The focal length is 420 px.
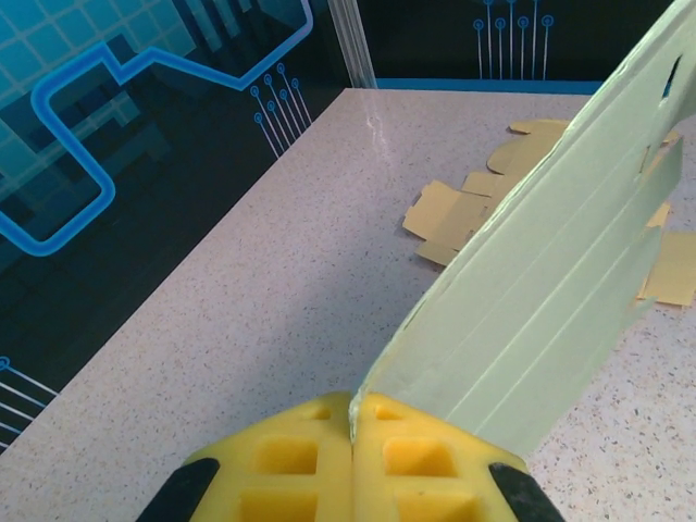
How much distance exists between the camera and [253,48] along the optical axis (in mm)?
683

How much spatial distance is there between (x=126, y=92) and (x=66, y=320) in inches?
11.96

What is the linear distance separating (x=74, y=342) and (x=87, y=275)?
9.1 cm

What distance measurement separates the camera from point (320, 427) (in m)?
0.074

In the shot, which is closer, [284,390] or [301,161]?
[284,390]

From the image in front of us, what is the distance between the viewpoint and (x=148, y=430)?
0.476 metres

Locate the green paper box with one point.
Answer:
(566,283)

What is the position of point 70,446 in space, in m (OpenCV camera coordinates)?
(-0.327, 0.219, 0.492)

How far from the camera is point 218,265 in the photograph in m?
0.630

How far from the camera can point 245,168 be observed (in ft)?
2.376

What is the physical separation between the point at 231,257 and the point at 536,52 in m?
0.596

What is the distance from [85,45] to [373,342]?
482mm

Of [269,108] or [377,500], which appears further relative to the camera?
[269,108]

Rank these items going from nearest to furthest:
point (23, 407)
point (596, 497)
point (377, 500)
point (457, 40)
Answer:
point (377, 500) → point (596, 497) → point (23, 407) → point (457, 40)

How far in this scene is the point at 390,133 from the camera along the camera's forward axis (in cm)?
73.1

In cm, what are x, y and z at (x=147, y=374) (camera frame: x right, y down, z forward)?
(-25.3, 14.4, 53.1)

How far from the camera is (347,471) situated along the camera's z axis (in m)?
0.061

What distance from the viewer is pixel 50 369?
0.539 m
